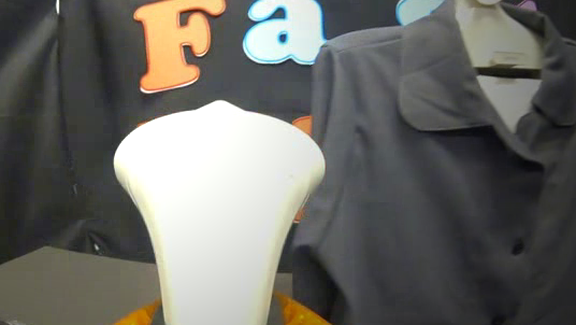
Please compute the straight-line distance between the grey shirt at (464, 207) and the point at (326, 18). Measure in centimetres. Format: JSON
{"value_cm": 84}
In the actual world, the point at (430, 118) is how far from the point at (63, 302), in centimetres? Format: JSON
{"value_cm": 58}
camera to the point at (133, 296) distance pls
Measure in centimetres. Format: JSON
{"value_cm": 50}
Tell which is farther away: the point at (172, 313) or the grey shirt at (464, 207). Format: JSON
{"value": "grey shirt at (464, 207)"}
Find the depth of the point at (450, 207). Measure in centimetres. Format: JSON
{"value_cm": 33}
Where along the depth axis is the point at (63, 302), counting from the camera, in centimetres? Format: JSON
{"value_cm": 43}
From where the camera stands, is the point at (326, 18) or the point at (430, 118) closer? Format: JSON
{"value": "point at (430, 118)"}
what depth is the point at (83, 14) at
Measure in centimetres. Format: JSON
{"value_cm": 97}
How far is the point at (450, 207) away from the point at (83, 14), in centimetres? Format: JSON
{"value_cm": 125}
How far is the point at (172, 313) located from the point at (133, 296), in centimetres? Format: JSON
{"value_cm": 48}
